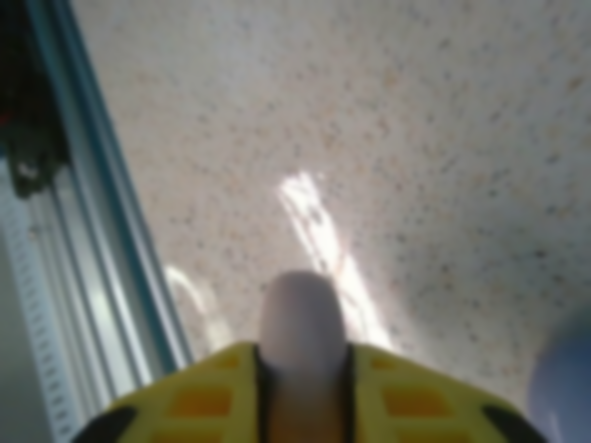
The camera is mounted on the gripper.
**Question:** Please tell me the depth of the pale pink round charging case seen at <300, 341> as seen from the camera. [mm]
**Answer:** 78 mm.

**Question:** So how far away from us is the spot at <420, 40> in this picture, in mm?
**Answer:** 150 mm.

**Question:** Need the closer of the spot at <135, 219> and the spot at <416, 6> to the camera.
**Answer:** The spot at <416, 6>.

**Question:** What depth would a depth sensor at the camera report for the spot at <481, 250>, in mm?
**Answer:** 138 mm.

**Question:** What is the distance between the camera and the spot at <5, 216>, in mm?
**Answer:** 337 mm.

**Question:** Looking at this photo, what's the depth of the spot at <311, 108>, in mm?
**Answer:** 176 mm.

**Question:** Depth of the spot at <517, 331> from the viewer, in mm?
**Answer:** 131 mm.

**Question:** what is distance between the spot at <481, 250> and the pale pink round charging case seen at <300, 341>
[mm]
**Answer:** 91 mm.

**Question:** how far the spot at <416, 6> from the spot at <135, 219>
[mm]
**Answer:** 200 mm.

